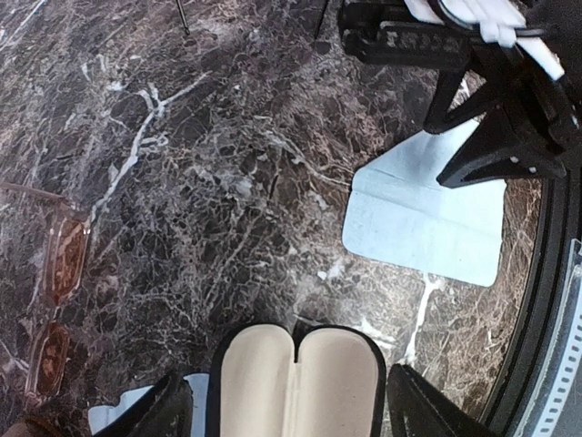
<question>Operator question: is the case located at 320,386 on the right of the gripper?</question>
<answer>yes</answer>
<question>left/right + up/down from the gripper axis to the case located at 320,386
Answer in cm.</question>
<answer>2.0 right, then 7.4 down</answer>
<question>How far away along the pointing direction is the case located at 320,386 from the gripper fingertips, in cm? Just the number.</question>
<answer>5.2</answer>
